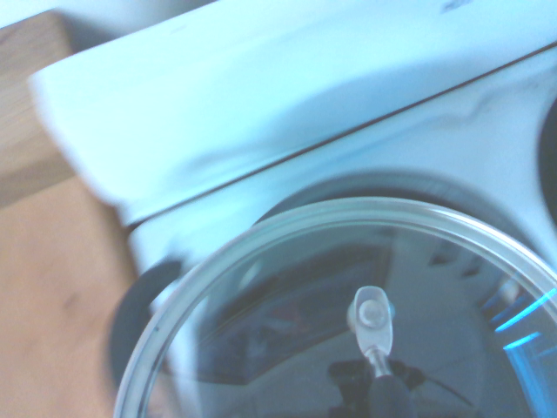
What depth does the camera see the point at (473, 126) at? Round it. 37 centimetres.
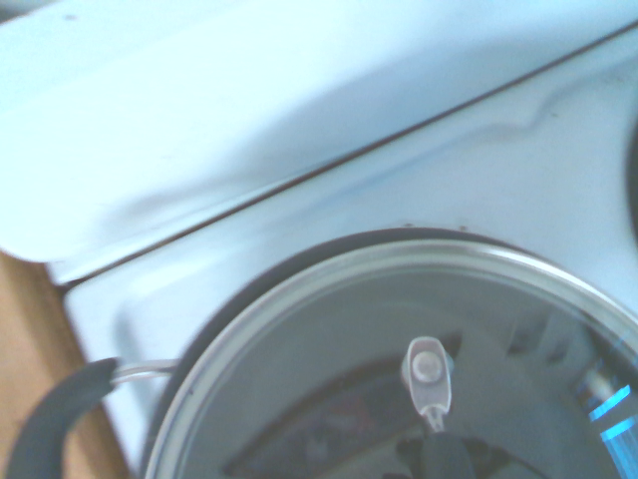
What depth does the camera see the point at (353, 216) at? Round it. 30 centimetres.
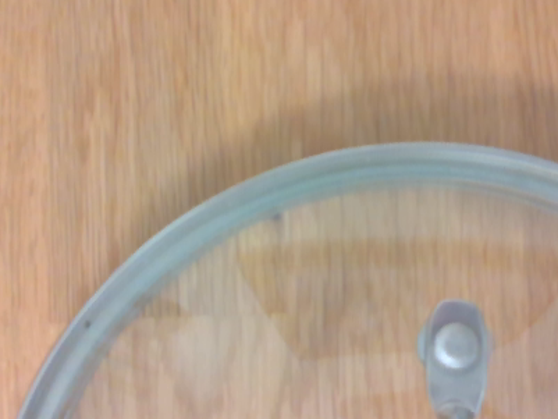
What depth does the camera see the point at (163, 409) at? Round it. 18 centimetres.
